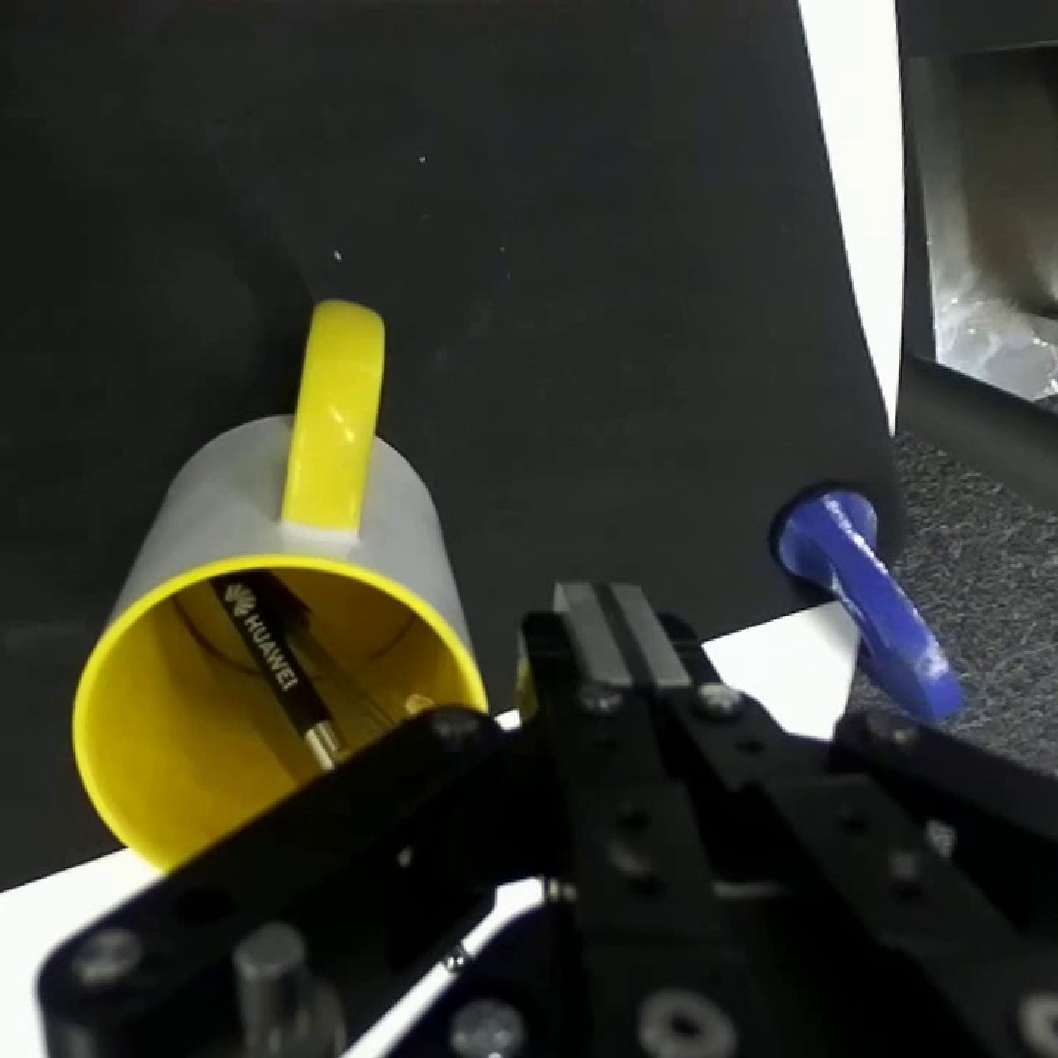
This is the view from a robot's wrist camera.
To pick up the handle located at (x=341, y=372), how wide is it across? 1.5 centimetres.
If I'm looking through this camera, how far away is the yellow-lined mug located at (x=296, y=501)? 20.1 centimetres.
